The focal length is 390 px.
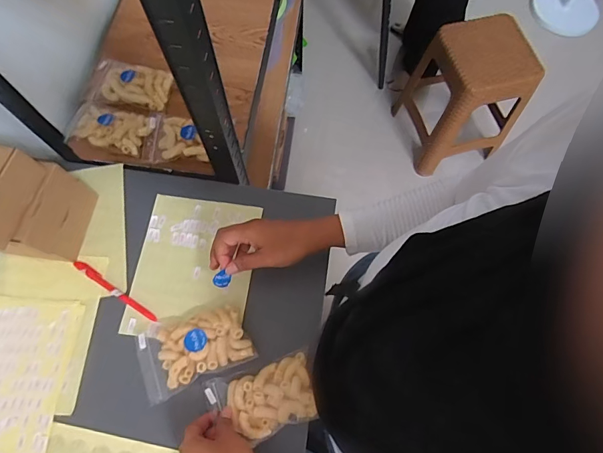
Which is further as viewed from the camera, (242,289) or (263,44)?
(263,44)

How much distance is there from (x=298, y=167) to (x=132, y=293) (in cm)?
155.0

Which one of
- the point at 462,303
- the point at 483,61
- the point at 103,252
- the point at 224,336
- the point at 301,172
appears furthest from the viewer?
the point at 301,172

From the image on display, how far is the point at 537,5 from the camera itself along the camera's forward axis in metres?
1.65

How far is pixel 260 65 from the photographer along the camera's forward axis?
2.326 ft

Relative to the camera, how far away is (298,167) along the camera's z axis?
203.1cm

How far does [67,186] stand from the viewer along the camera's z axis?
0.52 meters

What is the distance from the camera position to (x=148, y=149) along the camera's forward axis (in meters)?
0.64

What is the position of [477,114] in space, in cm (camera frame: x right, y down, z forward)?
(62.9, -40.1, 136.3)

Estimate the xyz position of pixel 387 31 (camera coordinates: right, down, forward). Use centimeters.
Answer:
(37.0, -83.6, 165.9)

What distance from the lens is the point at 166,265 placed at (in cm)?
56.6

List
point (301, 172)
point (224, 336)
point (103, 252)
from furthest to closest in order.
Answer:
point (301, 172), point (103, 252), point (224, 336)

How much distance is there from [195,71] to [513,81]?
3.434 ft

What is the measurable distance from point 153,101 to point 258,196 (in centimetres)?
26.0

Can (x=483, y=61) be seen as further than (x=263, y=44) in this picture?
Yes

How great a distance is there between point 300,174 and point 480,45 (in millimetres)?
1098

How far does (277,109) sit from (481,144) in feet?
2.47

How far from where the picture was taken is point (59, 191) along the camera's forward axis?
510 mm

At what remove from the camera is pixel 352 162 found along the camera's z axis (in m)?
2.00

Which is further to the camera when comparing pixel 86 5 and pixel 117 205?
pixel 86 5

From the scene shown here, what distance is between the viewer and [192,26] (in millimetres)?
375

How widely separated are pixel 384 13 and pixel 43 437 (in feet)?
5.82

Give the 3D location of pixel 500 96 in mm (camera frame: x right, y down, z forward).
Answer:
(596, -388, 1142)
